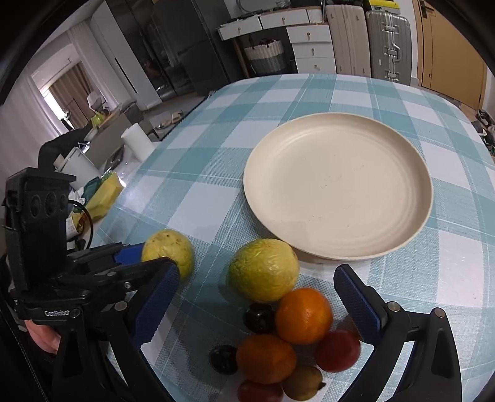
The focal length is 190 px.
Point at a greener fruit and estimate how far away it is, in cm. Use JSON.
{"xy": [263, 270], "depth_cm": 11.6}
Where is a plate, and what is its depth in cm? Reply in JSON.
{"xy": [339, 186], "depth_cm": 17.9}
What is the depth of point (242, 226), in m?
0.191
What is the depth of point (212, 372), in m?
0.117
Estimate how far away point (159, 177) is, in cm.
29.6
